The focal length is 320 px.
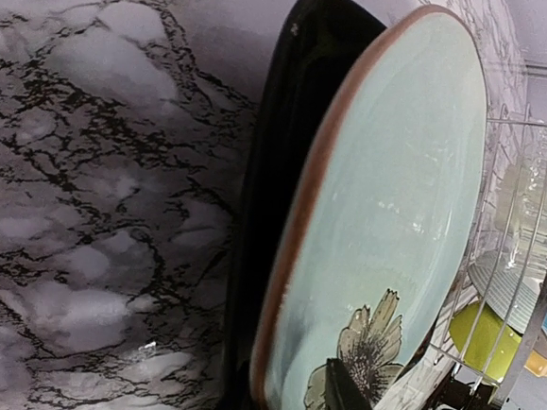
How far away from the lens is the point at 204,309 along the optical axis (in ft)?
0.338

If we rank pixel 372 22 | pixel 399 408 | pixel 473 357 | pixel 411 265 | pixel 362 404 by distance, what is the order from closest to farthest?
pixel 362 404, pixel 372 22, pixel 411 265, pixel 473 357, pixel 399 408

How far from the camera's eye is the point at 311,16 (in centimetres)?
6.7

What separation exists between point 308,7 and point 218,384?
134 millimetres

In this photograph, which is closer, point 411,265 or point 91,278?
point 91,278

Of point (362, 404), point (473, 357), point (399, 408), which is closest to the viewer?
point (362, 404)

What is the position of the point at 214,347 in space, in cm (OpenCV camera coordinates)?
(-2.2, 5.3, 11.0)

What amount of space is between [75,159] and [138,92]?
23 millimetres

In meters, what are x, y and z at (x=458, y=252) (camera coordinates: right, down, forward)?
(0.128, 0.033, 0.193)

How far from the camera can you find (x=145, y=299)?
0.088 meters

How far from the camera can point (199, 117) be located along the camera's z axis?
0.284ft

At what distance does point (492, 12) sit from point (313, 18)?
36.8 cm

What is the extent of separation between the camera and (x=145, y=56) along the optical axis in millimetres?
72

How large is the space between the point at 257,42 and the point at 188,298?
0.084 metres

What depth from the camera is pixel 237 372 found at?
0.082m

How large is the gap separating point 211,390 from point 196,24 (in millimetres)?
130

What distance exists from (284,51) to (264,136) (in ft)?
0.067

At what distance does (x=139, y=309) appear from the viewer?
0.087m

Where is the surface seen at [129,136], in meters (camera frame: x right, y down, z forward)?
(-0.037, -0.017, 0.075)

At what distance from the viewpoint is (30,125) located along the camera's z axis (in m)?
0.058

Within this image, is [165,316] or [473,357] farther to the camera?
[473,357]

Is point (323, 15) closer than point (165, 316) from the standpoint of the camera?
Yes

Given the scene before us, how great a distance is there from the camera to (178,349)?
99 mm
